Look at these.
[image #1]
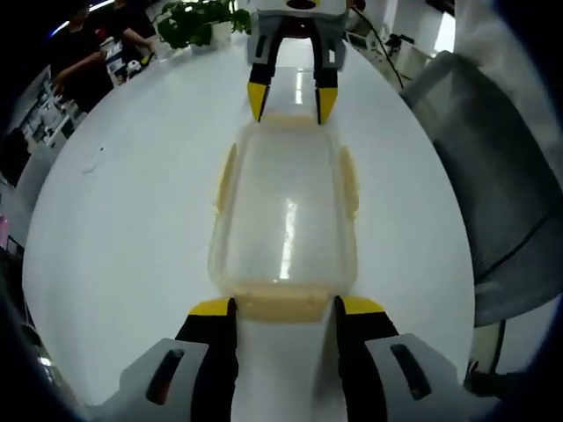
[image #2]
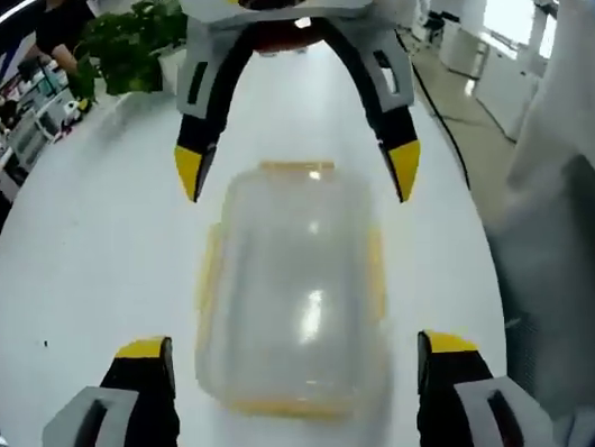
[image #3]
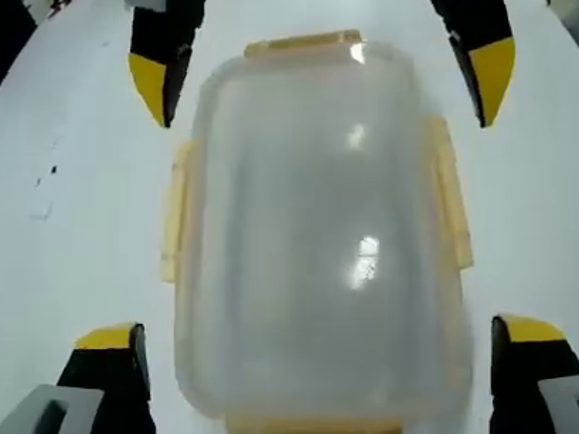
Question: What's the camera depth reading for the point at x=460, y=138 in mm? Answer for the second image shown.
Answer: 1577 millimetres

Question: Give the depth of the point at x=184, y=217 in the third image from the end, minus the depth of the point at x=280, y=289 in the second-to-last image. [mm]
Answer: -56 millimetres

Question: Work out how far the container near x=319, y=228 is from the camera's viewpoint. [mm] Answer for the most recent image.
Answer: 178 millimetres

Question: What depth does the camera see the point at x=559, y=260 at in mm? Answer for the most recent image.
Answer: 137 millimetres

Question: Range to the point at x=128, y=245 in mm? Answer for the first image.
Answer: 140 millimetres

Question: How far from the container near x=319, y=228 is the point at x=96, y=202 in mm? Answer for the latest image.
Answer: 199 millimetres

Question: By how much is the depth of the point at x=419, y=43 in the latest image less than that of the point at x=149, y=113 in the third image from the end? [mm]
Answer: 44 millimetres

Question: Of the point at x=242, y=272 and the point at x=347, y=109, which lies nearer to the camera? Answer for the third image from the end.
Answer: The point at x=242, y=272

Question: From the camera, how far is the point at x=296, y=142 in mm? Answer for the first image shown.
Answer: 195 millimetres

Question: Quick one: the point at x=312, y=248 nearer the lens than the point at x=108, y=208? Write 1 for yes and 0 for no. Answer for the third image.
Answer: 1

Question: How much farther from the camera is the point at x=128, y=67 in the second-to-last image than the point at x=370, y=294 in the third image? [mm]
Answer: 149 millimetres

